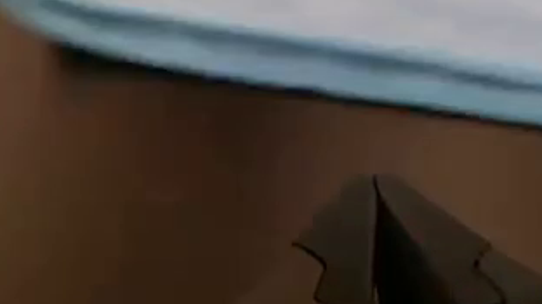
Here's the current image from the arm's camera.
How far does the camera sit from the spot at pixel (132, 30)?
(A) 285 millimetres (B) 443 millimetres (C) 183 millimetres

C

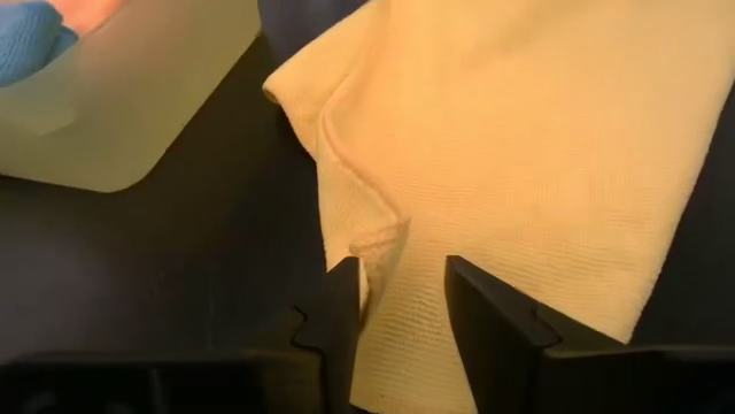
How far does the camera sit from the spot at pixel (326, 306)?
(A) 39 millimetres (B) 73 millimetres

B

